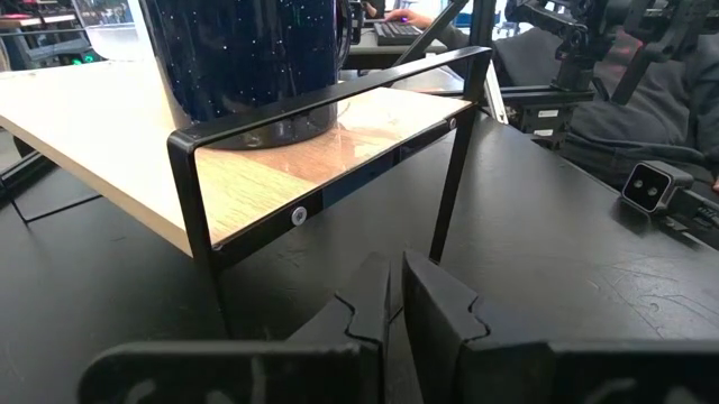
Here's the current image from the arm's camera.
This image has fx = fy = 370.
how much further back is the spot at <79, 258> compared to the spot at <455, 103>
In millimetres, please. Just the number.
99
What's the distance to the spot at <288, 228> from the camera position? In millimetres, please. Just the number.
136
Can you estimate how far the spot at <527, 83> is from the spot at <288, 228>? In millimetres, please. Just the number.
936
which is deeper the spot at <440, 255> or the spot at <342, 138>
spot at <440, 255>
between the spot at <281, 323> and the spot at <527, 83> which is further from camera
spot at <527, 83>
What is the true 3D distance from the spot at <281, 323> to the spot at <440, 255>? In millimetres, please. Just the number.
159
